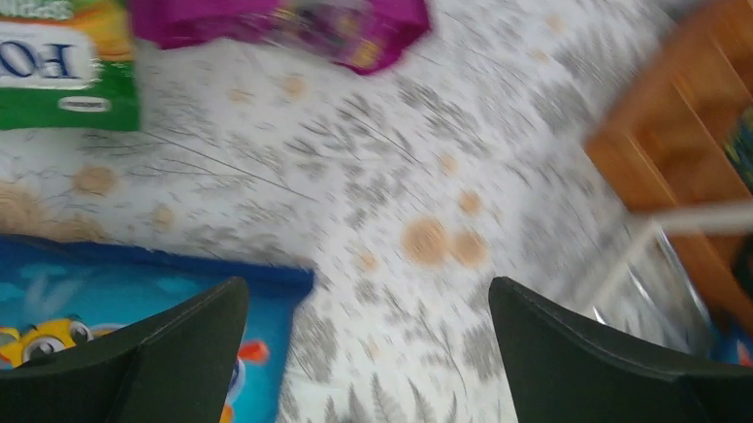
Q: How far are you from the bag at pixel (x=47, y=42)? Measure from the fingertips. I need it in mm. Leave out the unit.
A: 241
